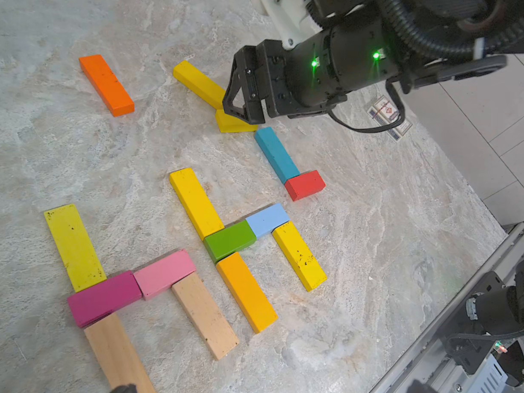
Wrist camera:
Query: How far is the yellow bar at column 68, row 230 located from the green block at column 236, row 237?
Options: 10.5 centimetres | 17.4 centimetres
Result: 17.4 centimetres
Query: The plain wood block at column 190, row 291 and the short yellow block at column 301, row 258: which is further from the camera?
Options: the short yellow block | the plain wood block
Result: the short yellow block
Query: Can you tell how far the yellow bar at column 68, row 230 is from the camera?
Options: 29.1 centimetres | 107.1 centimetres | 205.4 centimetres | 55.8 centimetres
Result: 29.1 centimetres
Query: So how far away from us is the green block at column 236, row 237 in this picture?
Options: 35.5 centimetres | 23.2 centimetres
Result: 35.5 centimetres
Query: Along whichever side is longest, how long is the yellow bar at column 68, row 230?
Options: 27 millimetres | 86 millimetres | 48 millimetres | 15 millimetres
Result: 86 millimetres
